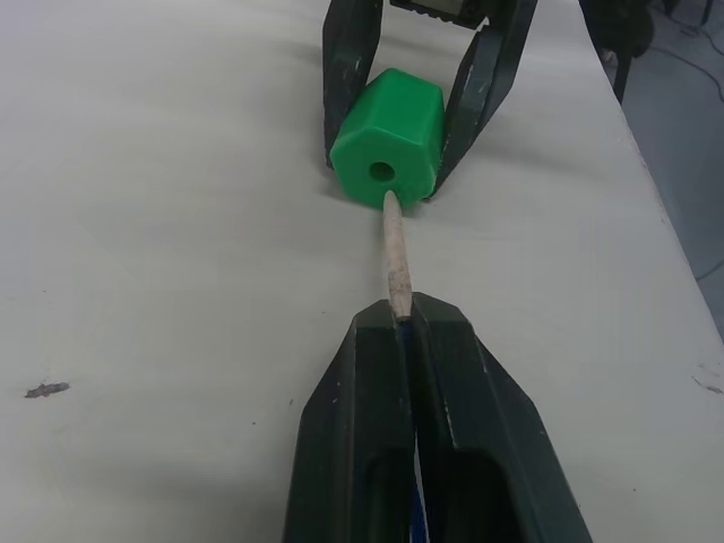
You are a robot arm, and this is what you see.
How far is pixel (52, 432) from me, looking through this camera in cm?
8.9
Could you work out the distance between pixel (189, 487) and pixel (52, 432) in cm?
3.1
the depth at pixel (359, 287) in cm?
11.8
